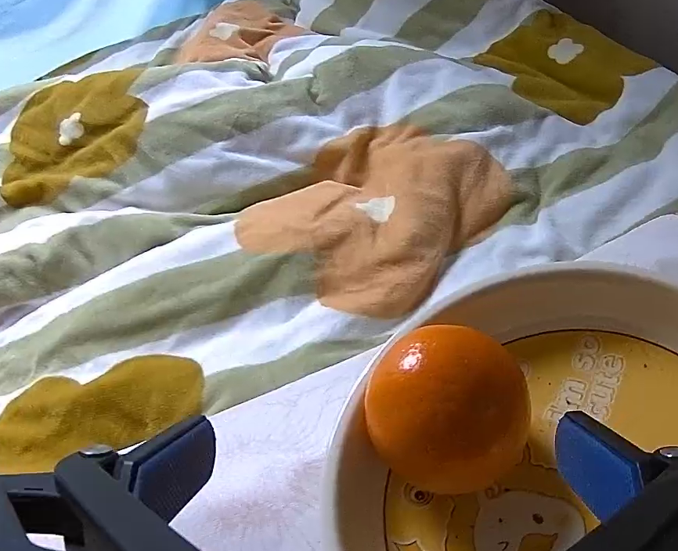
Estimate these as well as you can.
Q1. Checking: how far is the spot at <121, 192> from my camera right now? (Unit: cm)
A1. 68.2 cm or so.

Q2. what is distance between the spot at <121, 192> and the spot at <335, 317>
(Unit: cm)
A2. The distance is about 34.4 cm.

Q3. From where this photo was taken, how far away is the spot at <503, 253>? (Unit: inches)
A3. Roughly 21.5 in from the viewpoint.

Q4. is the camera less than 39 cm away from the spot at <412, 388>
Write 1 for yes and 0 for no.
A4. 1

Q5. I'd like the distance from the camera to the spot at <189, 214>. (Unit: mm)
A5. Estimated at 652 mm.

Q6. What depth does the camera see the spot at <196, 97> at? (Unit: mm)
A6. That's 707 mm.

